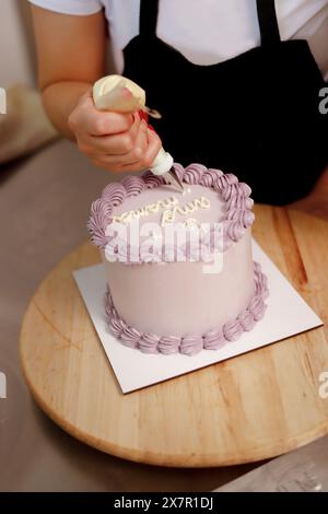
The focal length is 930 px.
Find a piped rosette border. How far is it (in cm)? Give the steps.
Pixel: (182, 253)
Opposite edges: (88, 226), (252, 205)
Size in the image = sqrt((252 - 88)**2 + (226 - 205)**2) = 165 px
Physical size ~ 18.7 cm
Distance from the camera = focal length * physical size / size in the image = 930 * 18.7 / 165 = 105.4 cm
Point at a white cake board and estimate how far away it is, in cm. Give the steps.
Pixel: (174, 365)
Opposite edges: (102, 341), (316, 315)
Size in the image = sqrt((316 - 102)**2 + (341 - 315)**2) = 216 px
Physical size ~ 25.2 cm
Distance from the camera = focal length * physical size / size in the image = 930 * 25.2 / 216 = 108.5 cm
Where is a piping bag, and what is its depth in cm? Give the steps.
Pixel: (132, 104)
Opposite edges: (106, 77), (183, 190)
Size in the image = sqrt((183 - 106)**2 + (190 - 77)**2) = 137 px
Physical size ~ 14.2 cm
Distance from the camera = focal length * physical size / size in the image = 930 * 14.2 / 137 = 96.4 cm
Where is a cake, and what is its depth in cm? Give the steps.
Pixel: (179, 260)
Opposite edges: (160, 177), (199, 350)
Size in the image = sqrt((199 - 160)**2 + (350 - 177)**2) = 177 px
Physical size ~ 20.0 cm
Distance from the camera = focal length * physical size / size in the image = 930 * 20.0 / 177 = 105.1 cm
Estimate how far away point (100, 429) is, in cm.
101.1
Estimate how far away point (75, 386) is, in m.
1.056
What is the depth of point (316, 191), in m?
1.293
